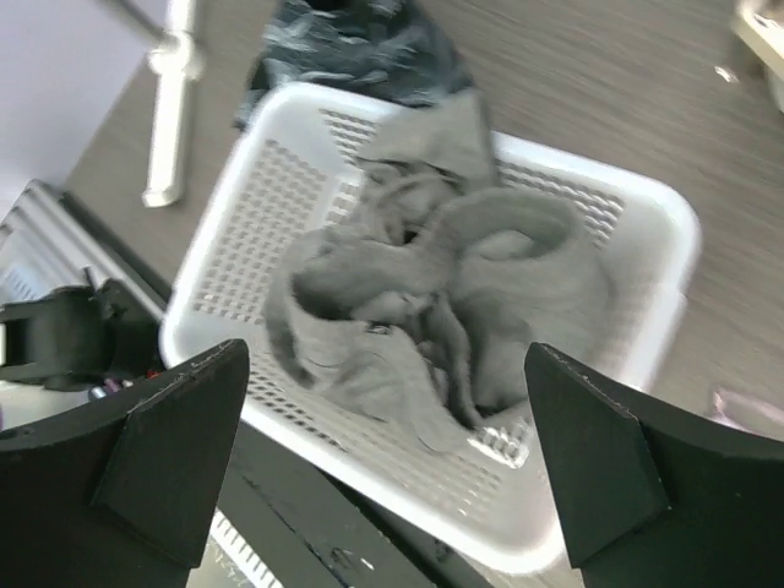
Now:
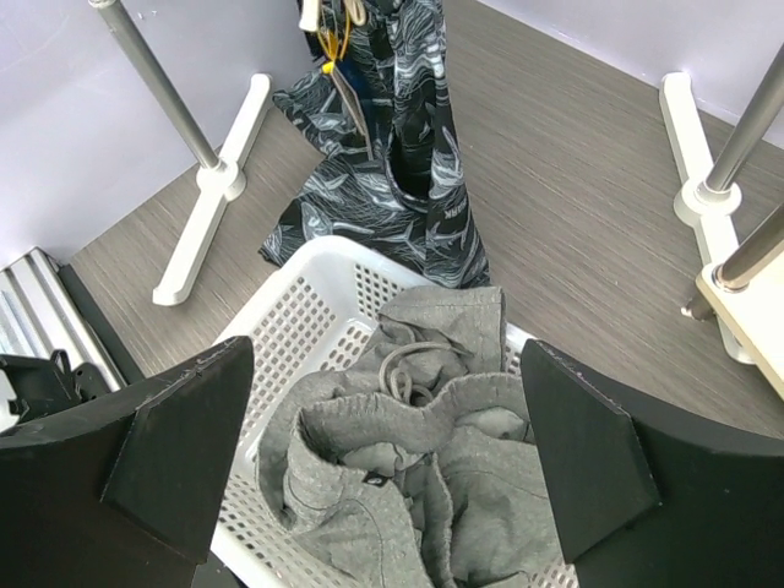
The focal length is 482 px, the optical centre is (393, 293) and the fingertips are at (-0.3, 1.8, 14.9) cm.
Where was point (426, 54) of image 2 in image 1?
out of view
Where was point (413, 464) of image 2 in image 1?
[425, 307]
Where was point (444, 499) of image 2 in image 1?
[457, 334]
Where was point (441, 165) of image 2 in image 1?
out of view
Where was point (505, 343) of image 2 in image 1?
[494, 155]
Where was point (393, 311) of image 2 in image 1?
[370, 151]
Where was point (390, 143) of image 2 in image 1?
out of view
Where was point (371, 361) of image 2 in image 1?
[359, 211]
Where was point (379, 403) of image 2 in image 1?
[370, 251]
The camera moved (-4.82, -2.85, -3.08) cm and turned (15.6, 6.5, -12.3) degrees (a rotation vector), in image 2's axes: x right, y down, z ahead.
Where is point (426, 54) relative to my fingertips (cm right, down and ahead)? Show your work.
Match in image 1: out of view, so can't triangulate
Depth by eye ≈ 23.5 cm
Right of the camera = (x - centre x) · depth / focal length = (426 - 393) · 23.5 / 482 = 1.6 cm
Down from the camera = (y - centre y) · depth / focal length = (54 - 293) · 23.5 / 482 = -11.7 cm
From the fingertips = (right, down, depth) - fingertips = (1.6, -11.7, 23.5) - (-0.3, 1.8, 14.9) = (1.9, -13.5, 8.6) cm
Would closing now pinch that exact spot? no
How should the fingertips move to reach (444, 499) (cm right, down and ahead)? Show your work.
Match in image 1: (457, 334)
Lens distortion: small
Corrected for the turn = (457, 334) rotated by (-15.6, -6.5, 12.3) degrees = (379, 479)
Shift in x = 379 - 444 = -65 px
Pixels from centre = 379 - 393 = -14 px
Depth = (focal length · move right - pixels from centre · move ahead) / shift = (482 · (-4.82) - (-14) · (-3.08)) / (-65) = (-2323.24 - 43.12) / (-65) = -2366.36 / (-65) = 36.4 cm
Right of the camera = (x - centre x) · depth / focal length = (444 - 393) · 36.4 / 482 = 3.9 cm
Down from the camera = (y - centre y) · depth / focal length = (499 - 293) · 36.4 / 482 = 15.6 cm
From the fingertips = (right, down, depth) - fingertips = (3.9, 15.6, 36.4) - (-0.3, 1.8, 14.9) = (4.2, 13.8, 21.5) cm
Would closing now pinch that exact spot? no
